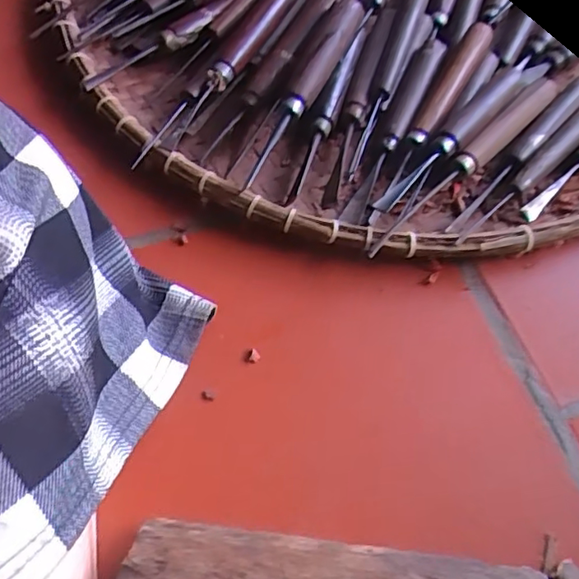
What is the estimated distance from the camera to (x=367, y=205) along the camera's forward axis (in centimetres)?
39.1

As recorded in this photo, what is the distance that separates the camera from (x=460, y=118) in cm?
40.0

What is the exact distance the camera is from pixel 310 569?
0.839 feet

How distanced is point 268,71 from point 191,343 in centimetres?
19.6

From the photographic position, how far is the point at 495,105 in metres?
0.410

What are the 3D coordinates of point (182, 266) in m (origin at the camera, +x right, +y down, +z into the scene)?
(-0.068, -0.015, 0.378)

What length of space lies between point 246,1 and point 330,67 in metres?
0.100

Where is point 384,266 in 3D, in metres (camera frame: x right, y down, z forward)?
(0.060, -0.015, 0.372)

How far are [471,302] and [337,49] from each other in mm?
189

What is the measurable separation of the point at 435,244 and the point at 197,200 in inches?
6.11

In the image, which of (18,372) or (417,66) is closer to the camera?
(18,372)

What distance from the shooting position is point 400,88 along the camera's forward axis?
1.375 feet

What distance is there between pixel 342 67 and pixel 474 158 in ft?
0.380

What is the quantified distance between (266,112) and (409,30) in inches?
5.01

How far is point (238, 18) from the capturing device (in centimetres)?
42.9

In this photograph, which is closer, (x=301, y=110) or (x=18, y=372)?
(x=18, y=372)

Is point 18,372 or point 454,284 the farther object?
point 454,284

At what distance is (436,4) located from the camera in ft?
1.520

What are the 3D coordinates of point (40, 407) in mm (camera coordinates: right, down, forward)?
(-100, 47, 237)

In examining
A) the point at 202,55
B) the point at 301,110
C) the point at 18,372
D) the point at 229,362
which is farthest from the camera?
the point at 202,55

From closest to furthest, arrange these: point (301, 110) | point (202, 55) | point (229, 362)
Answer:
1. point (229, 362)
2. point (301, 110)
3. point (202, 55)

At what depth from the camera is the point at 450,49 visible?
431mm

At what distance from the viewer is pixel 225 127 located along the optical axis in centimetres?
39.5
